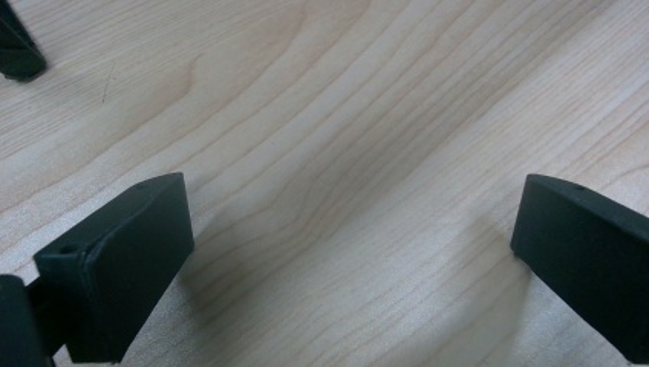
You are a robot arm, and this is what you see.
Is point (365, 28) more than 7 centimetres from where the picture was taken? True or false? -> True.
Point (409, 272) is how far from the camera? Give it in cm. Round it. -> About 13 centimetres.
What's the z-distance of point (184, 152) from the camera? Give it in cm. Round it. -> About 14 centimetres.
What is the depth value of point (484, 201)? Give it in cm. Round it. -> About 14 centimetres.
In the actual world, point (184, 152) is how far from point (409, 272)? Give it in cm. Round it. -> About 10 centimetres.
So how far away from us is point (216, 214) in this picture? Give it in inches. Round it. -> About 5 inches.
